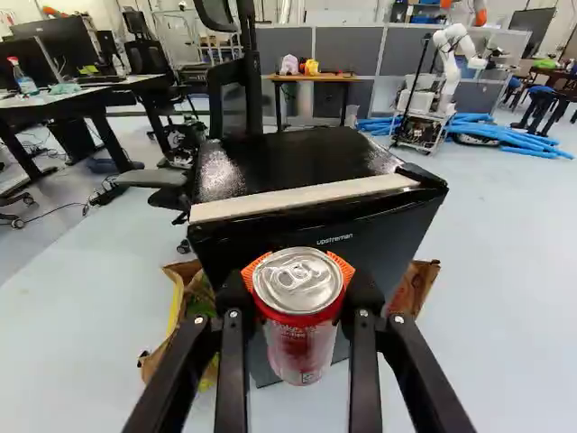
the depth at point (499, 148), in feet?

9.0

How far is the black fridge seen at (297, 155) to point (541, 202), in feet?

8.1

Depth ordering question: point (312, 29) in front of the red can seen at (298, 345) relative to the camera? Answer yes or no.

No

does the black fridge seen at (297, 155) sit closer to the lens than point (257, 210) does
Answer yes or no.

No

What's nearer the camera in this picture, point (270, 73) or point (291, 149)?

point (291, 149)

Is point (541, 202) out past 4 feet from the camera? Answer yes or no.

Yes

